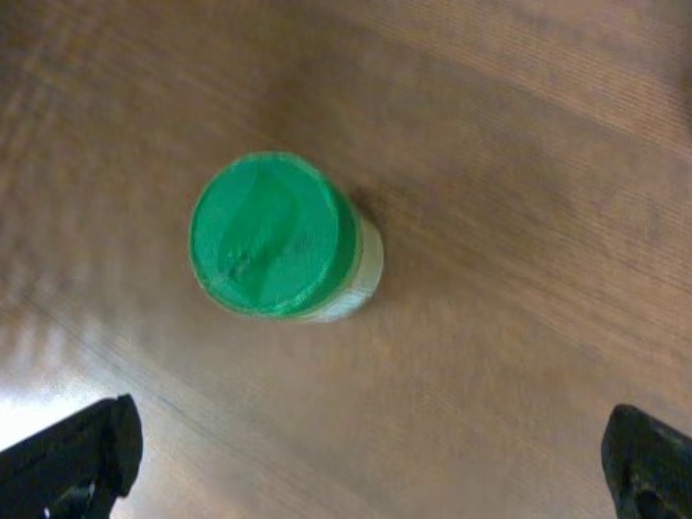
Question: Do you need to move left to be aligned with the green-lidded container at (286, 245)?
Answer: Yes.

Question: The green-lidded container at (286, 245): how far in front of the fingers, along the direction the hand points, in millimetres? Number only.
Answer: 95

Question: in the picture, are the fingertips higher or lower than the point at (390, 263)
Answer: Lower.

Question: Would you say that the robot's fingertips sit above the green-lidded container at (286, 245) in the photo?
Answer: No.

